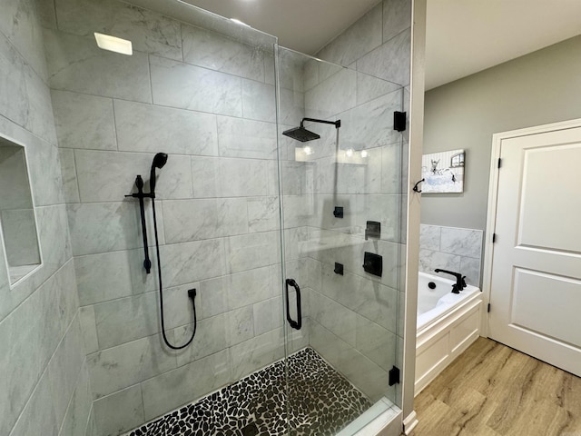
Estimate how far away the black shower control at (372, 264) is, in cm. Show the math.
Endpoints: (372, 252), (372, 275)
Actual size ≈ 15.4 cm
Size in pixels = 275 - 252 = 23 px
Focal length ≈ 230 px
Depth = focal length * actual size / size in pixels = 230 * 15.4 / 23 = 154.0 cm
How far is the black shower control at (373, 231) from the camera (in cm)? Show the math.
Endpoints: (372, 220), (373, 239)
Actual size ≈ 12.6 cm
Size in pixels = sqrt((373 - 372)^2 + (239 - 220)^2) = 19 px
Depth = focal length * actual size / size in pixels = 230 * 12.6 / 19 = 152.5 cm
